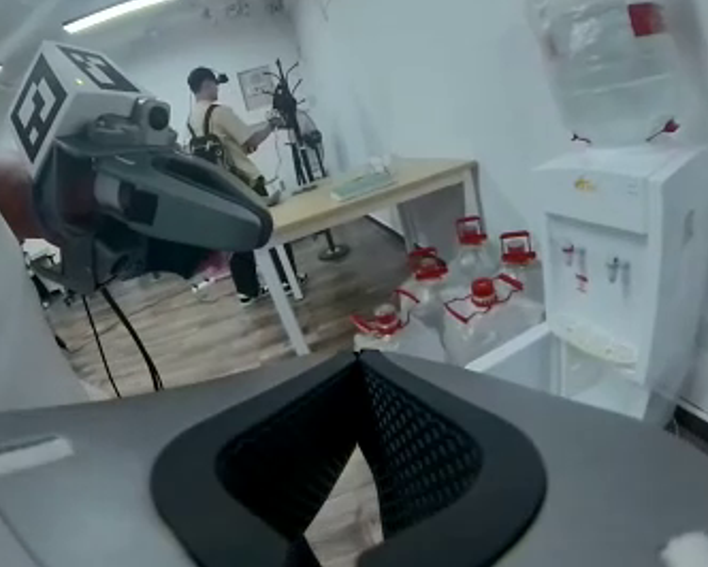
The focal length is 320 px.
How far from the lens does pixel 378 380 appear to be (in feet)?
0.35

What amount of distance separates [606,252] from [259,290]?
7.617ft

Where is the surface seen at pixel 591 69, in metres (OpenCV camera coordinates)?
(0.431, -0.354, 0.403)

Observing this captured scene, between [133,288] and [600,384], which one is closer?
[600,384]

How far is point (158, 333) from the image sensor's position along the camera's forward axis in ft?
7.82

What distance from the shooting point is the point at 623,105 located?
0.41 meters

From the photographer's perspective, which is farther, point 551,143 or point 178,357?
point 178,357

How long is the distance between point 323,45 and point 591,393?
3.35 metres

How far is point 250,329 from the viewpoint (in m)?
2.13

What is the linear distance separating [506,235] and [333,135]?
116.44 inches

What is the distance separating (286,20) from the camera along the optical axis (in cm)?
345.5

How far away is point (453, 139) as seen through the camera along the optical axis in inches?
52.85

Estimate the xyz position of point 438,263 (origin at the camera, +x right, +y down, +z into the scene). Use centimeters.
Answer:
(30.1, -6.6, 113.8)

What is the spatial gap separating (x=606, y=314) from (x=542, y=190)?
313 millimetres

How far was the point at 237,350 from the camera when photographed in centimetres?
195.0

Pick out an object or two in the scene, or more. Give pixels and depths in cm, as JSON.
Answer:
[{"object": "dispenser", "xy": [617, 250], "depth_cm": 51.6}]

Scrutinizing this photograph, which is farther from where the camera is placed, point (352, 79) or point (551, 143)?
point (352, 79)

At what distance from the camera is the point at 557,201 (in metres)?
0.59
